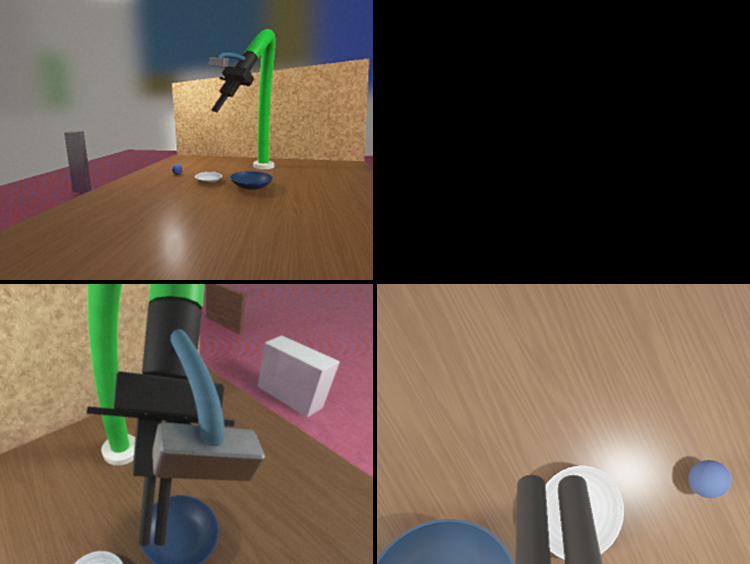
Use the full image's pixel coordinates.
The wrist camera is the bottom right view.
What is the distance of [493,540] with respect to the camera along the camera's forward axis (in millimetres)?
361

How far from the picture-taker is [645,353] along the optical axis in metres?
0.468

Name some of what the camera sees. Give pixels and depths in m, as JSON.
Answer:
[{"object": "bowl", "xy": [601, 505], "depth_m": 0.434}, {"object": "ball", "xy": [709, 479], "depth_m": 0.446}]

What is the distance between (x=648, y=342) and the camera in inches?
18.50

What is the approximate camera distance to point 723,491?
1.471 feet

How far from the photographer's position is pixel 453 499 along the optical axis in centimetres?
37.7
